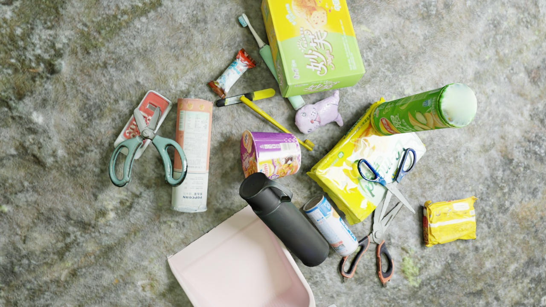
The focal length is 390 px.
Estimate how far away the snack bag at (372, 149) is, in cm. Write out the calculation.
Edges: (415, 132), (340, 210)
Actual span across the line of sight ≈ 23.0 cm
Apparent span = √((415 - 340)² + (210 - 132)²) = 108 px
Depth = focal length × actual span / apparent span = 390 × 23.0 / 108 = 83.1 cm
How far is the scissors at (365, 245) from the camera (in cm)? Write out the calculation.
Edges: (396, 204), (385, 286)
Actual span across the line of sight ≈ 18.7 cm
Apparent span = √((396 - 385)² + (286 - 204)²) = 83 px
Depth = focal length × actual span / apparent span = 390 × 18.7 / 83 = 87.9 cm
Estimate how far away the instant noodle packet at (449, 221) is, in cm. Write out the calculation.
Edges: (422, 222), (476, 222)
Actual span across the line of sight ≈ 12.3 cm
Apparent span = 476 - 422 = 54 px
Depth = focal length × actual span / apparent span = 390 × 12.3 / 54 = 88.8 cm
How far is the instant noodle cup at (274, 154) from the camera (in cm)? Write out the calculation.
Edges: (240, 154), (301, 154)
Actual span across the line of sight ≈ 12.2 cm
Apparent span = 301 - 240 = 61 px
Depth = focal length × actual span / apparent span = 390 × 12.2 / 61 = 78.0 cm
